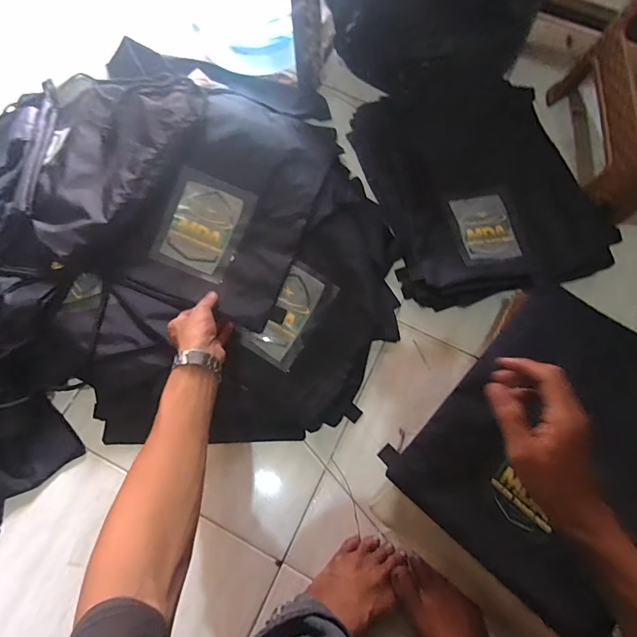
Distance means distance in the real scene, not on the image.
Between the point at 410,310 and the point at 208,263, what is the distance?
334 millimetres

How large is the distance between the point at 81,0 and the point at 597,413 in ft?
4.341

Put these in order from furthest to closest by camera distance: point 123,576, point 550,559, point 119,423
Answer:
point 119,423
point 550,559
point 123,576

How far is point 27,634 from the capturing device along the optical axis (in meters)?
0.506

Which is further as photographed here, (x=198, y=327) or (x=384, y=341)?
(x=384, y=341)

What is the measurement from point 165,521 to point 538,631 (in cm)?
43.7

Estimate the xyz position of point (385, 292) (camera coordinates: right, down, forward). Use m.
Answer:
(0.111, -0.044, 0.648)

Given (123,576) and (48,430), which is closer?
(123,576)

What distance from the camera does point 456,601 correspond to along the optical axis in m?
0.493

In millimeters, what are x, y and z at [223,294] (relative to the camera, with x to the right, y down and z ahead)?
(-143, -37, 585)

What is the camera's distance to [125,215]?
22.00 inches

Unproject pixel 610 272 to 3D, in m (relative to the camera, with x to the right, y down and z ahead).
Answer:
(0.465, -0.073, 0.620)

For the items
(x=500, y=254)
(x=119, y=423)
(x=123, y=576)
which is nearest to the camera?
(x=123, y=576)

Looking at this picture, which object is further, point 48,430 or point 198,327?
point 48,430

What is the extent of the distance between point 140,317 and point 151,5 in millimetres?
807

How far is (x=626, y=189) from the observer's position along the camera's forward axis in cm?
58.9

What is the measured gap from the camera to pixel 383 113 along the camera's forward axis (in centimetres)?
68.4

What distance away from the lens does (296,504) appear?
571 millimetres

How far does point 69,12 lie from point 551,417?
1.212 m

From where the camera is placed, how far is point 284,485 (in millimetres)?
578

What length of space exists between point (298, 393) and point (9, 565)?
17.86 inches

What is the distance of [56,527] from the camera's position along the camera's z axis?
0.548 metres

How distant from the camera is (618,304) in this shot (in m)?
0.636
